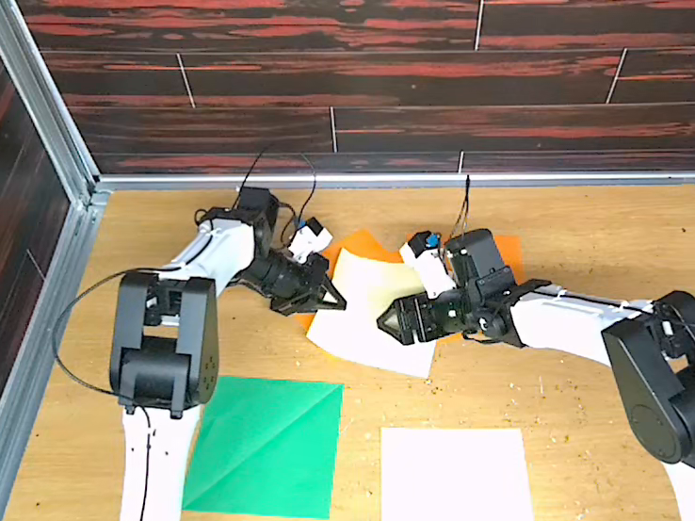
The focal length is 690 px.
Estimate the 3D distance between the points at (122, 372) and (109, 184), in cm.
69.2
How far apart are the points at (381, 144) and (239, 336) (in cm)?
42.0
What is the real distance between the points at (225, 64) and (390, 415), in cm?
58.6
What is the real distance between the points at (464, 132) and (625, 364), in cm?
67.4
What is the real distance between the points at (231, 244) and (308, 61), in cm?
39.1
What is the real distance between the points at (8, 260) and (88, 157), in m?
0.277
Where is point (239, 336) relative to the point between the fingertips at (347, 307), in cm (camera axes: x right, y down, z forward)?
-16.1, 4.2, -2.1
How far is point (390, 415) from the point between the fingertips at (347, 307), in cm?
18.8
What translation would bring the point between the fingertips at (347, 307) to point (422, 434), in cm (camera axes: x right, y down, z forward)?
10.8, 16.3, -12.2
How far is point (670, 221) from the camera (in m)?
1.179
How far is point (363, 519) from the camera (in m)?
0.869
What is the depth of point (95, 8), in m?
0.974
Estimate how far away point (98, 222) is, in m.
1.200
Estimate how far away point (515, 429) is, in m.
0.946
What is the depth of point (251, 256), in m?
0.856
